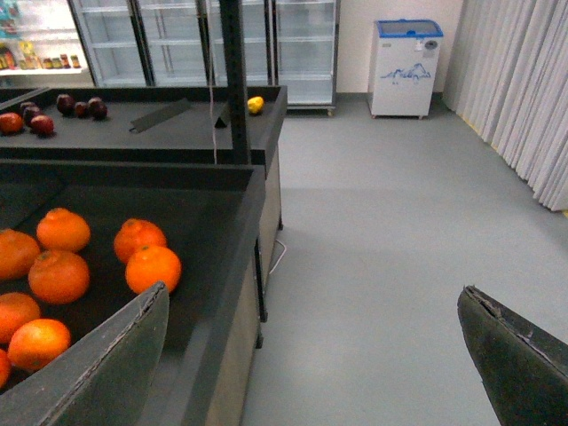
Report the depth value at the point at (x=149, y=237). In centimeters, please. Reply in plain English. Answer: Its depth is about 71.1 centimetres.
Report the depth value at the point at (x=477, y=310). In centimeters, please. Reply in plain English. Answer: Its depth is about 9.0 centimetres.
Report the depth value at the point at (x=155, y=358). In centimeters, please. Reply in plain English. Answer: Its depth is about 9.1 centimetres.
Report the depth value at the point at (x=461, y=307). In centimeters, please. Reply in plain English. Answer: Its depth is about 10.0 centimetres.
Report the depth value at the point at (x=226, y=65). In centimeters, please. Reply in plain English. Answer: Its depth is about 86.7 centimetres.
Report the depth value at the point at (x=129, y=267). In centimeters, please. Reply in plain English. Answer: Its depth is about 64.8 centimetres.
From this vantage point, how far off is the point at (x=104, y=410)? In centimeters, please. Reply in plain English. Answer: Around 7.1 centimetres.
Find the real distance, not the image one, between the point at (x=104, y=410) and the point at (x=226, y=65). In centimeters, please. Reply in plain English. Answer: I'd say 90.4 centimetres.
